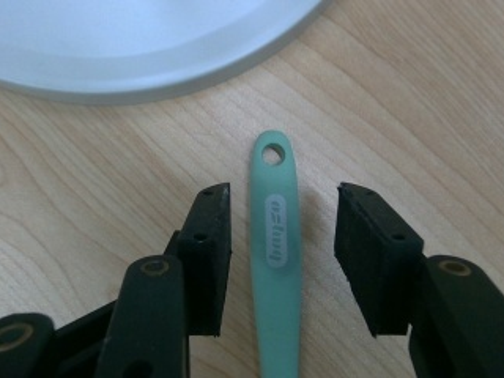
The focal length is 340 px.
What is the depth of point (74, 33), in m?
0.113
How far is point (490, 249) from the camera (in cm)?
12.9
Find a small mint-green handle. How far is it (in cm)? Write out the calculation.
Position in the image: (274, 188)
Edges: (251, 254), (300, 254)
Span in the image = 300 - 251 = 49 px
Real span ≈ 1.7 cm
Distance = focal length · real span / span in the image = 340 · 1.7 / 49 = 11.8 cm
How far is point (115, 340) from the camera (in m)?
0.051
